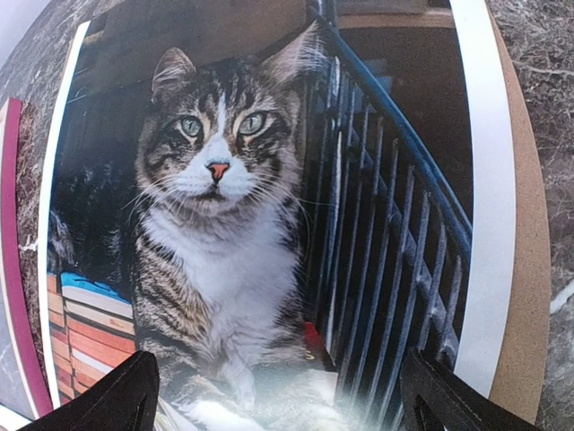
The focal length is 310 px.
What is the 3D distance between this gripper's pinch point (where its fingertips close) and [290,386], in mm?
28

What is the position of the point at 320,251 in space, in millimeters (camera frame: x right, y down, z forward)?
(15, 14, 114)

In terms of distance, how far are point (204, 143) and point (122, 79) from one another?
92mm

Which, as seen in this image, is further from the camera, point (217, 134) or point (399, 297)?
point (217, 134)

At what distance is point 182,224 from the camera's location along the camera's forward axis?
13.9 cm

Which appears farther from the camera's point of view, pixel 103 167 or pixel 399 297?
pixel 103 167

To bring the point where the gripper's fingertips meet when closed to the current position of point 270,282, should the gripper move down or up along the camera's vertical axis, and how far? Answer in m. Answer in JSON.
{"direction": "up", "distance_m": 0.025}

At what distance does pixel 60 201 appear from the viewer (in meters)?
0.187

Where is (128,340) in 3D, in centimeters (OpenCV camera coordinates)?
(-8.6, 7.1, 15.1)

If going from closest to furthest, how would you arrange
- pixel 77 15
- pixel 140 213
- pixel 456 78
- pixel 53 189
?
pixel 456 78
pixel 140 213
pixel 53 189
pixel 77 15

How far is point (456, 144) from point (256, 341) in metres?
0.110

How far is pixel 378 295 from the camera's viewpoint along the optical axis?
10.4 centimetres

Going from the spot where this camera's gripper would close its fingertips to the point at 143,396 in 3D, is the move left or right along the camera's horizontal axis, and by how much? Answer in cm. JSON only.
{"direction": "left", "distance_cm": 4.4}

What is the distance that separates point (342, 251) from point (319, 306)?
0.074 feet

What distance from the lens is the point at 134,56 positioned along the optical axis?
167mm

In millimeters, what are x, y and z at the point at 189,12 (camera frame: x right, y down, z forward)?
(-54, -122, 152)

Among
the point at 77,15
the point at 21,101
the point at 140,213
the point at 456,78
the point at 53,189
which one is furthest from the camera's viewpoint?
the point at 21,101

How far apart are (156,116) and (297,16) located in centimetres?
8.9

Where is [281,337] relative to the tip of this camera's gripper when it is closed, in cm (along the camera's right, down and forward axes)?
(0.0, -0.3, 2.4)

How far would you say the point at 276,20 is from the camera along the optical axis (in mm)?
129

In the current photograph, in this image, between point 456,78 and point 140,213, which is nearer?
point 456,78

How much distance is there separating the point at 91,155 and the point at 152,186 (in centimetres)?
6.8

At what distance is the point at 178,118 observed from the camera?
146mm

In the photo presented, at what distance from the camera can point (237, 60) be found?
5.31 inches

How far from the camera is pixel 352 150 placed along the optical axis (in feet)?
0.366

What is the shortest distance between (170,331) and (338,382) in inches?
3.29

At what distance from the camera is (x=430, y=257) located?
98 millimetres
